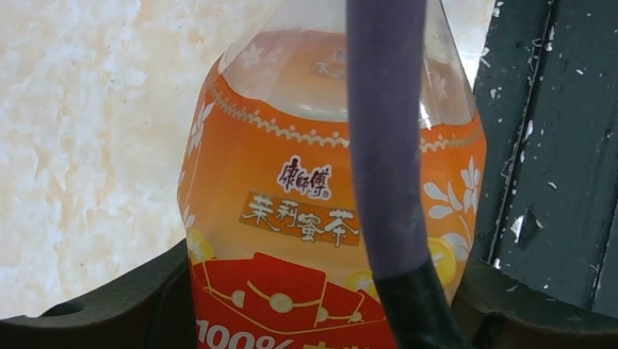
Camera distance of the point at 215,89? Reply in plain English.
In camera coordinates, the point at 215,89 has a depth of 96 mm.
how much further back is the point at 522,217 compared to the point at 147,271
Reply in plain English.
The range offset of the point at 522,217 beyond the point at 147,271 is 199 mm.
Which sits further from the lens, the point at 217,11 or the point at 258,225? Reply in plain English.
Given the point at 258,225 and the point at 217,11, the farther one from the lens is the point at 217,11.
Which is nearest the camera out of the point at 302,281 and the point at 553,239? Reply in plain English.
Out of the point at 302,281 and the point at 553,239, closest to the camera is the point at 302,281.
